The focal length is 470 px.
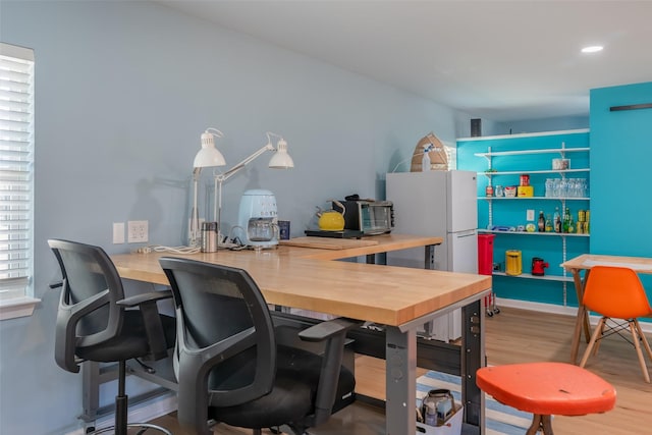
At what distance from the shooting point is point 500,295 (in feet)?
18.8

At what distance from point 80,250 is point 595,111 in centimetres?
493

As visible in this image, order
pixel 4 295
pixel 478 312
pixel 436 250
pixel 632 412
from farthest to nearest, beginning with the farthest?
pixel 436 250 → pixel 632 412 → pixel 4 295 → pixel 478 312

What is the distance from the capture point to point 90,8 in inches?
95.6

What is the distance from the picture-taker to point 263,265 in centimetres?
214

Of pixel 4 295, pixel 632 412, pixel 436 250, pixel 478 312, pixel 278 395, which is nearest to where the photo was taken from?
pixel 278 395

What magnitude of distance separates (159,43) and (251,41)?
0.75 m

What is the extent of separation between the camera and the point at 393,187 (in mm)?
4465

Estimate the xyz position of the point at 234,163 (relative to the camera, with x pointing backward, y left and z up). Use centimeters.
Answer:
(-317, 62, 37)

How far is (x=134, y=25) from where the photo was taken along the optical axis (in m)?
2.63

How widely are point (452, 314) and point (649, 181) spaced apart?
7.75 feet

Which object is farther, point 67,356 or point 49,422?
point 49,422

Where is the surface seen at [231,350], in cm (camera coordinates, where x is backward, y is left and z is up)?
(-128, 26, -37)

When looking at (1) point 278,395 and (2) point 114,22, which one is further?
(2) point 114,22

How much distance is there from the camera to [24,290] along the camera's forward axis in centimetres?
228

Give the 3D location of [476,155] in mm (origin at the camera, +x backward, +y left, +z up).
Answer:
(-5895, -1892, 783)

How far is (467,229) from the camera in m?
4.34

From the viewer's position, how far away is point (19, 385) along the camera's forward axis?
7.29 ft

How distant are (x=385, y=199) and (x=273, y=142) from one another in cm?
161

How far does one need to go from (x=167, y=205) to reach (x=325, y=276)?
1.41 m

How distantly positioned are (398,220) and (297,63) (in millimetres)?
1708

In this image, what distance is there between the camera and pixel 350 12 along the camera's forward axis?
2.91 metres

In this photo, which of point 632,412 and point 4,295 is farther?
point 632,412
